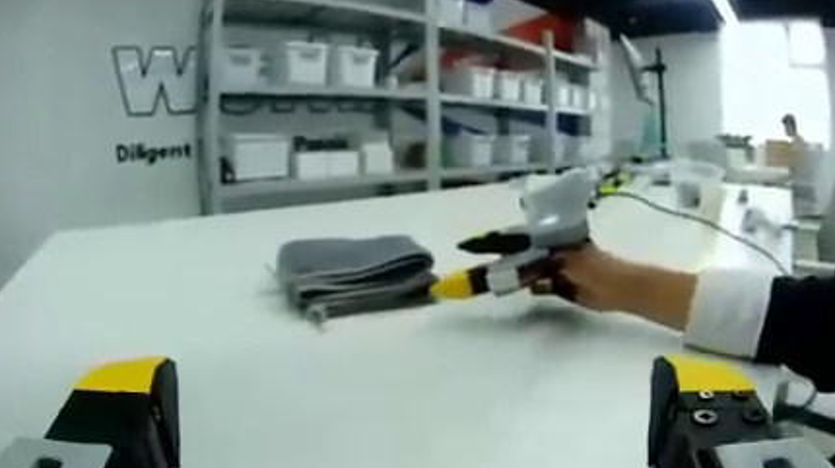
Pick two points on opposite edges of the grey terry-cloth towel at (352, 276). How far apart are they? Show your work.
Actual span ~ 17.8 cm
Edges: (280, 280), (432, 273)
Span in the image = sqrt((432 - 280)**2 + (280 - 273)**2) = 152 px
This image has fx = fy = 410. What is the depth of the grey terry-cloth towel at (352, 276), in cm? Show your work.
Distance from the camera = focal length * actual span / span in the image = 410 * 17.8 / 152 = 48.0 cm
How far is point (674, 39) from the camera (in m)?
4.79
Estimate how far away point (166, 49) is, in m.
2.29
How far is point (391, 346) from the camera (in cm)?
37.9
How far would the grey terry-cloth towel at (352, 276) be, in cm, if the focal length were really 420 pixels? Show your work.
Distance from the camera = focal length * actual span / span in the image = 420 * 17.8 / 152 = 49.2 cm
